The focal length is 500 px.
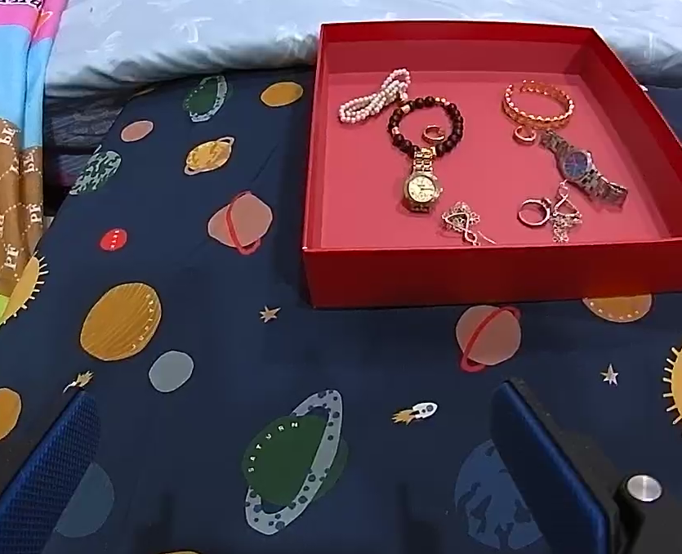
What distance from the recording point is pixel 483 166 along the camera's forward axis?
1.079 ft

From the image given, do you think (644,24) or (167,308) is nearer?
(167,308)

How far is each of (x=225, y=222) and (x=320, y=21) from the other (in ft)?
0.703

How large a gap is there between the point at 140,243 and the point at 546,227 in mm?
258

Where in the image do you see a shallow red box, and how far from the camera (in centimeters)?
(501,274), 24.1 centimeters

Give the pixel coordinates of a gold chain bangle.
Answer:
(537, 101)

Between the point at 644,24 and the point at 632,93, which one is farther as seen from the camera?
the point at 644,24

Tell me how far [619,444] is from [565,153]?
20.2 centimetres

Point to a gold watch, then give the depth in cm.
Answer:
[420,183], 30.3 cm

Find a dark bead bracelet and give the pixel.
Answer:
(425, 123)

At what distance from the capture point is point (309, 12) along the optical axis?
1.342 ft

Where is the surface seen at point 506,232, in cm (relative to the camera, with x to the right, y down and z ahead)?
(10.1, -2.6, 29.3)

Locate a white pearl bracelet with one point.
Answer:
(376, 96)

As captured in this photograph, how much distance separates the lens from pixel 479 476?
21.1 centimetres

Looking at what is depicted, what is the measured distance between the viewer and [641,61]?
0.392 m

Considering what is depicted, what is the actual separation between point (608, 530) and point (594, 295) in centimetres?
21.8

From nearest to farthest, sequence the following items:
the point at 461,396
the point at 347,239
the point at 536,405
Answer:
the point at 536,405, the point at 461,396, the point at 347,239

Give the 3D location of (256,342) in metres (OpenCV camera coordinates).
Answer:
(-0.043, 0.035, 0.259)

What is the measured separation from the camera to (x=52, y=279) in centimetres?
29.3

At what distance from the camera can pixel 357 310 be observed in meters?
0.267

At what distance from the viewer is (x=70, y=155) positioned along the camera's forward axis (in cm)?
51.6

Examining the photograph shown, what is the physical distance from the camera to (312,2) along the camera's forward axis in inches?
16.60
